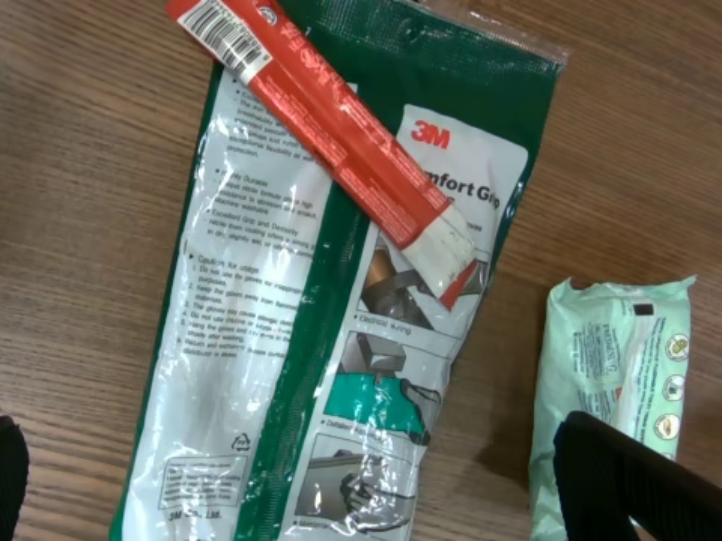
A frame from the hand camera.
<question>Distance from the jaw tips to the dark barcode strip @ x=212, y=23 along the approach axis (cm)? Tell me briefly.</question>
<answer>Around 11.9 cm to go.</answer>
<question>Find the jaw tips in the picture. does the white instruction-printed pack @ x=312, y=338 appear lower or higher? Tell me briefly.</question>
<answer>The white instruction-printed pack @ x=312, y=338 is higher in the picture.</answer>
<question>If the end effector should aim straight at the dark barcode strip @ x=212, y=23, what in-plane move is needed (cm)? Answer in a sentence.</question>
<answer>Correction is 3.1 cm to the left and 7.5 cm up.</answer>
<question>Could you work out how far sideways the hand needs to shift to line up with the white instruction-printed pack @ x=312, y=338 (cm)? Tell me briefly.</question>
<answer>Close to 0.5 cm to the right.</answer>
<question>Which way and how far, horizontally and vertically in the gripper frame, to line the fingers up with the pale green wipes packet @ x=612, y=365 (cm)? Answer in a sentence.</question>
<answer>In the end effector's frame, pointing the fingers straight at the pale green wipes packet @ x=612, y=365 calls for a shift of 13.3 cm to the right and 5.5 cm down.</answer>
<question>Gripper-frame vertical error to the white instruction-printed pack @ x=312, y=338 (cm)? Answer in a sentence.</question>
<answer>The TCP, moving up or down in the end effector's frame to center on the white instruction-printed pack @ x=312, y=338, needs to go 4.1 cm down.</answer>
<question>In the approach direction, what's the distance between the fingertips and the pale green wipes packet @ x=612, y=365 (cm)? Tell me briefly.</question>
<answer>The pale green wipes packet @ x=612, y=365: 9.7 cm.</answer>
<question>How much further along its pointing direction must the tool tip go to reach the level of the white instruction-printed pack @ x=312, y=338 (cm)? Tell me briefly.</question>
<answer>The white instruction-printed pack @ x=312, y=338: 9.6 cm.</answer>
